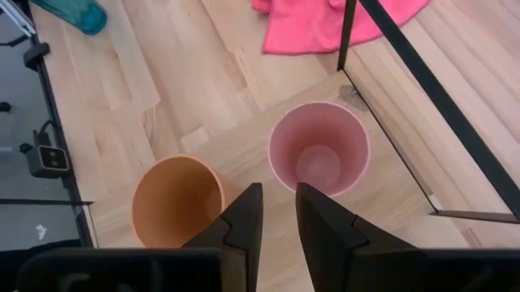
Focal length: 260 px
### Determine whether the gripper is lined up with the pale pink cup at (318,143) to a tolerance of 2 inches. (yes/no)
no

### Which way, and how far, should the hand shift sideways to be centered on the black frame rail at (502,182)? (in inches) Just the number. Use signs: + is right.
5.1

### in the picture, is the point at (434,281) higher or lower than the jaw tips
lower

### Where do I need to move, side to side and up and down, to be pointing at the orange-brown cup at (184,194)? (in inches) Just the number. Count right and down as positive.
[-3.6, 3.5]

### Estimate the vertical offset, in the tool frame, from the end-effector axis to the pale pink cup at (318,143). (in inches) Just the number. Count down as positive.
1.9

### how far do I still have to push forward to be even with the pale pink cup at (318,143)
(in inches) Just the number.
7.8

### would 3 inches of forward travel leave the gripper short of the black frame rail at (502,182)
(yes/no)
no

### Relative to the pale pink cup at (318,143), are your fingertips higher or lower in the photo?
lower

